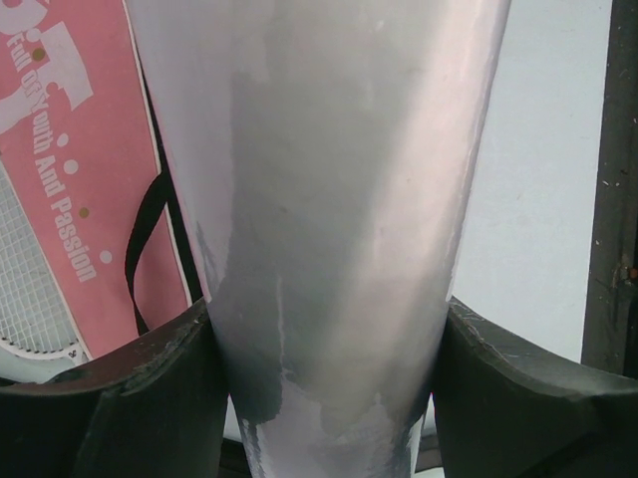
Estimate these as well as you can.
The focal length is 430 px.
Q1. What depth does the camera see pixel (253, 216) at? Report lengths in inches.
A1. 2.8 inches.

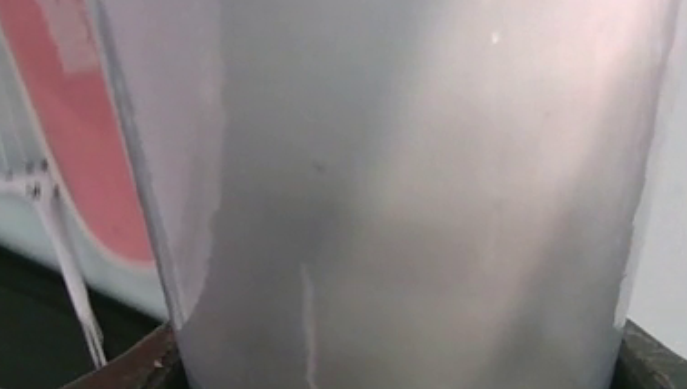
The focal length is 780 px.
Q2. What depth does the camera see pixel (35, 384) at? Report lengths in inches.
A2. 16.2 inches.

